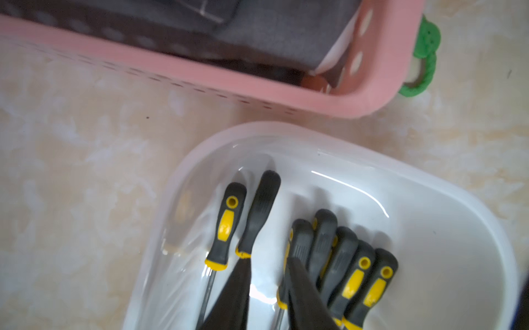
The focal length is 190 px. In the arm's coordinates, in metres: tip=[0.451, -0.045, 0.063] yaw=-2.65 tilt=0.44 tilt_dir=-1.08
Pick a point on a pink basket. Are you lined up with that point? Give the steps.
Pink basket: at (375, 69)
Where the gripper would land: (266, 228)
Gap right in the image ≈ 0.035 m
Gap up in the image ≈ 0.080 m
Image right, in the arm's axes = (cos(yaw), sin(yaw)) = (cos(-2.65), sin(-2.65)) = (-0.882, -0.472)
Image up, in the arm's axes = (-sin(yaw), cos(yaw)) = (0.472, -0.882)
Move = gap right × image right + gap up × image up = 0.035 × (-0.882, -0.472) + 0.080 × (0.472, -0.882) = (0.007, -0.087) m
Goal = tip + move = (0.451, -0.045) + (0.007, -0.087) = (0.458, -0.132) m
Distance to move = √(0.007² + (-0.087)²) = 0.087 m
Lined up (within 0.02 m)? 0.087 ≥ 0.02, so no
